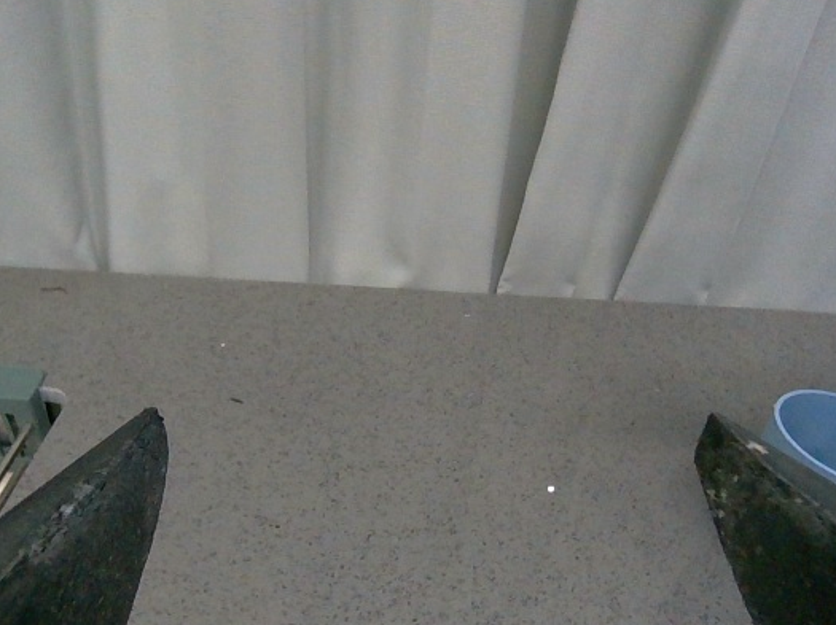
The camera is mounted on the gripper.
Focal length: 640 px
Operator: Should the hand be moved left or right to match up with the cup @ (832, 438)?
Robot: Right
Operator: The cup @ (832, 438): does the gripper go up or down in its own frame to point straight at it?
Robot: Down
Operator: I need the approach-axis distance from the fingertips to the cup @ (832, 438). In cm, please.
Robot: Approx. 22 cm
